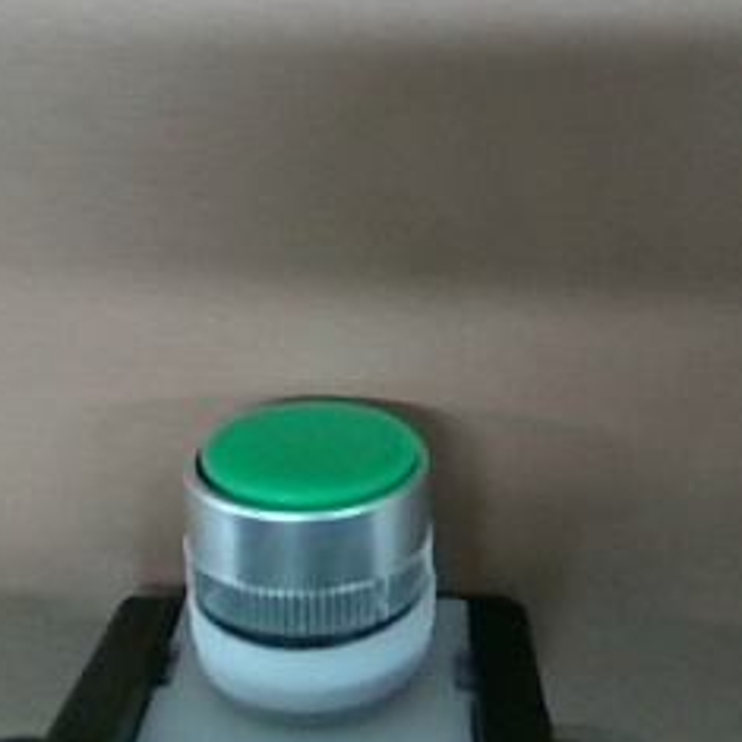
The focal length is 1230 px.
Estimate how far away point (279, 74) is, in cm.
13.7
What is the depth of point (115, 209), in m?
0.142
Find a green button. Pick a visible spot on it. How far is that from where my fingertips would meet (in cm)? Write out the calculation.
Where the fingertips would meet: pixel (318, 672), depth ≈ 16.4 cm
Green button: pixel (298, 456), depth ≈ 13.4 cm
Forward = object depth − fingertip depth = 13.4 − 16.4 = -3.0 cm
Right of the fingertips ≈ 0.0 cm
Down from the fingertips ≈ -3.5 cm
Straight-line distance = √(forward² + right² + down²) = √((-3.0)² + 0.0² + (-3.5)²) = 4.6 cm
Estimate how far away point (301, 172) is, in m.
0.140
